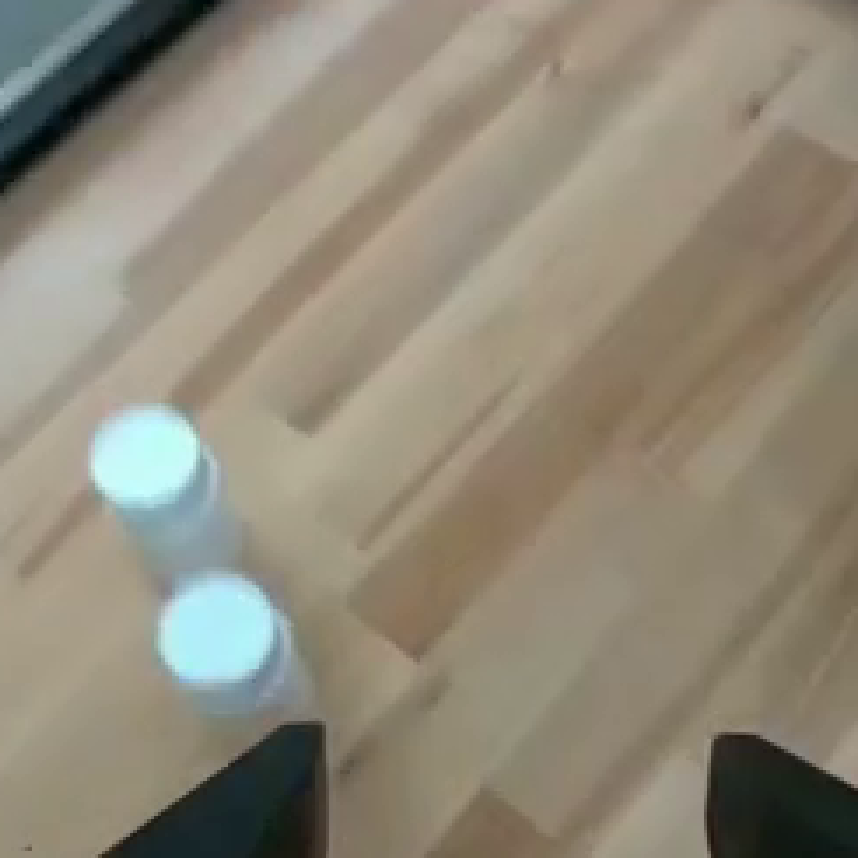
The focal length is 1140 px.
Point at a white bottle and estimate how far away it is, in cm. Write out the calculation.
Pixel: (155, 474)
Endpoints: (123, 523), (216, 461)
Apparent size = sqrt((216 - 123)**2 + (523 - 461)**2) = 112 px
Physical size ~ 3.7 cm
Distance from the camera = focal length * physical size / apparent size = 1140 * 3.7 / 112 = 37.7 cm
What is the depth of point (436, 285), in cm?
47.2
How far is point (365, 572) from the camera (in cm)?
42.7
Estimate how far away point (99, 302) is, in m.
0.47
